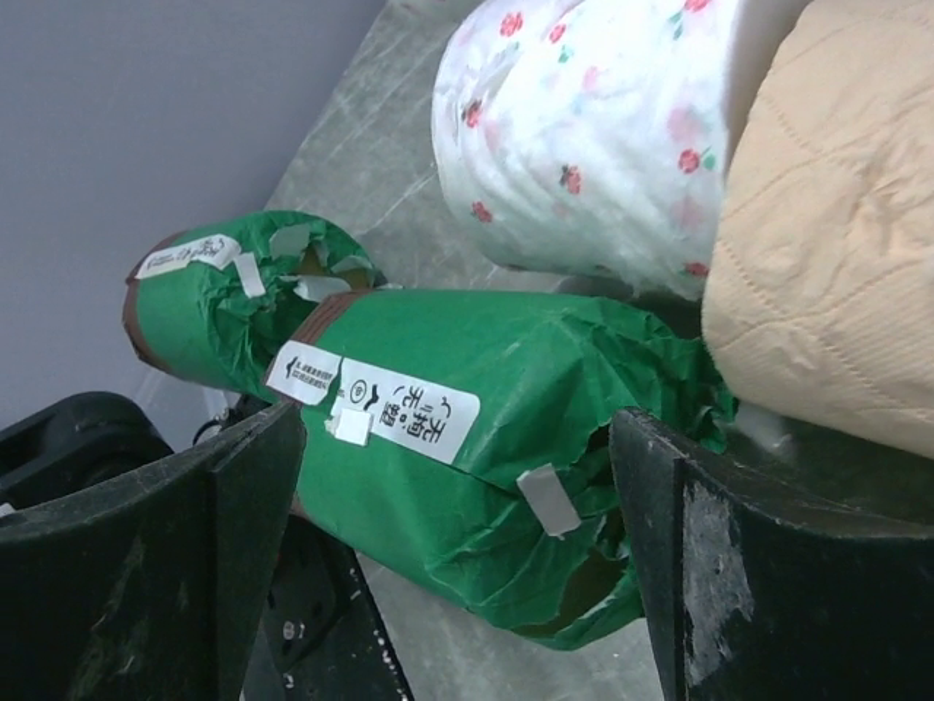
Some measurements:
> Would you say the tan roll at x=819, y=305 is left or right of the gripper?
right
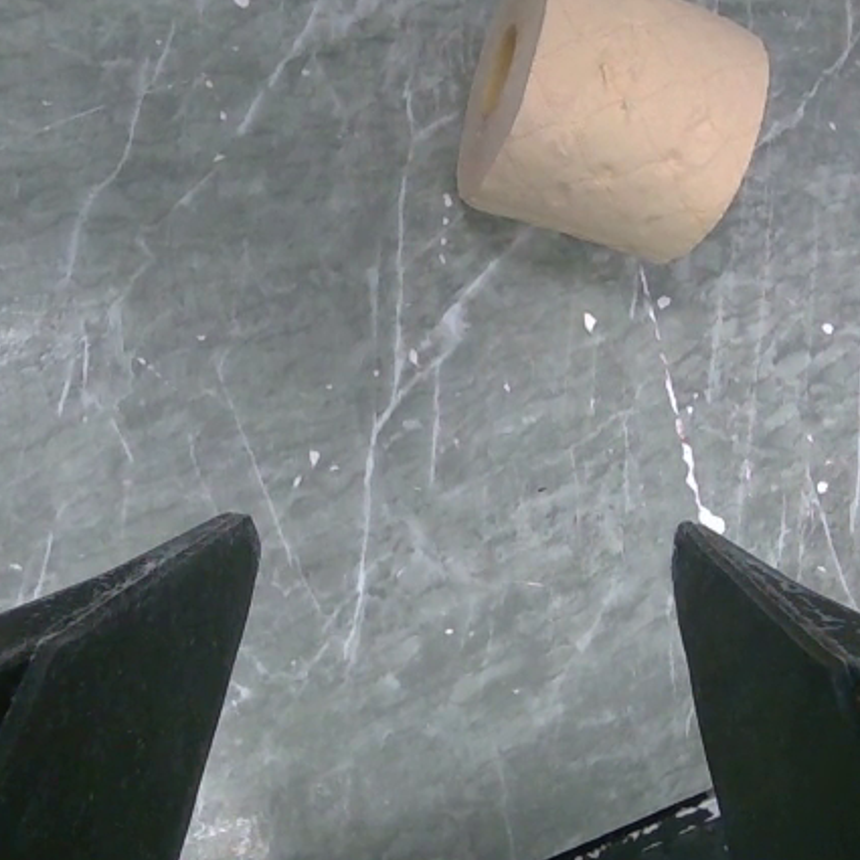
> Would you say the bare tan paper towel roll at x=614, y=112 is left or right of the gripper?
right
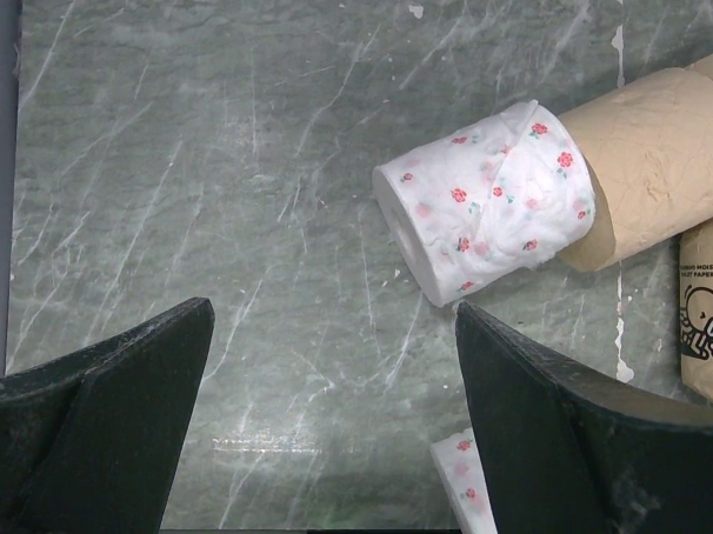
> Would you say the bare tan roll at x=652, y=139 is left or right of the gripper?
right
